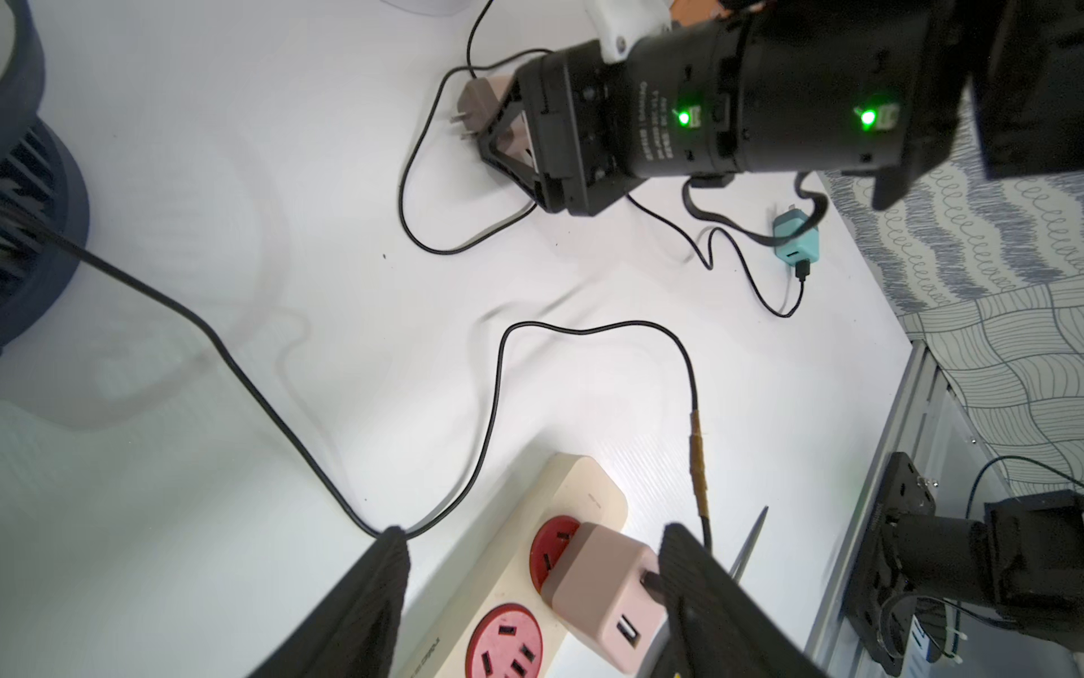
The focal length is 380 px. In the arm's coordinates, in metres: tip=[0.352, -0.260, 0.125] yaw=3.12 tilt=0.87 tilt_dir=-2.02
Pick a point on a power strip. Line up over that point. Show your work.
Power strip: at (573, 488)
Going straight down, the gripper lands at: (437, 501)
Offset right in the picture ≈ 0.064 m
Offset up in the picture ≈ 0.005 m
Picture right, in the arm's axes = (cos(yaw), sin(yaw)) = (cos(3.12), sin(3.12)) = (-1.000, 0.022)
Picture up, in the arm's axes = (-sin(yaw), cos(yaw)) = (-0.022, -1.000)
Move = offset right × picture right + offset up × picture up = 0.064 × (-1.000, 0.022) + 0.005 × (-0.022, -1.000) = (-0.064, -0.004) m
New position = tip + move = (0.352, -0.260) + (-0.064, -0.004) = (0.288, -0.264) m
Length of the move = √((-0.064)² + (-0.004)²) = 0.064 m
Lined up before moving (within 0.02 m)? 0.064 ≥ 0.02, so no
